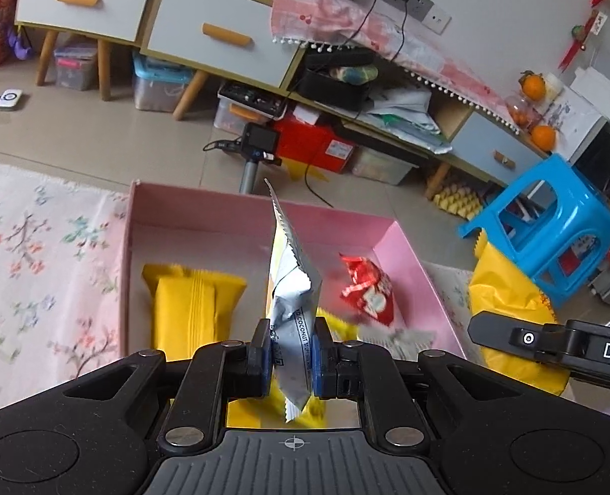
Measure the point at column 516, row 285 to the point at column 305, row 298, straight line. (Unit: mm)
132 millimeters.

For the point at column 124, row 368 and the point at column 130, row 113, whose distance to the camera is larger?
The point at column 130, row 113.

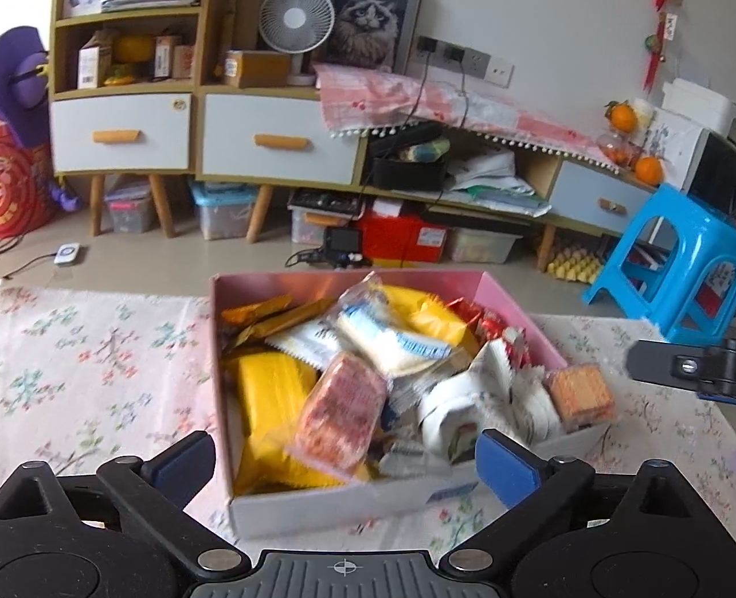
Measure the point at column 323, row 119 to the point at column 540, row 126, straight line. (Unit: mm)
584 millimeters.

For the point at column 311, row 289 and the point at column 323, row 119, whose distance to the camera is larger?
The point at column 323, row 119.

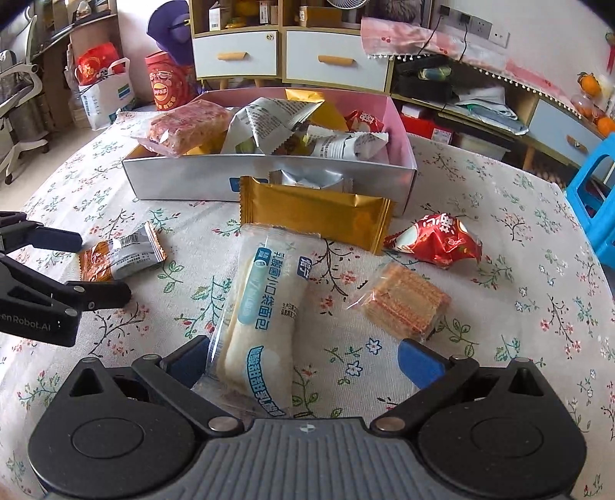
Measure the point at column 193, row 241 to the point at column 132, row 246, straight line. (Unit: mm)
49 millimeters.

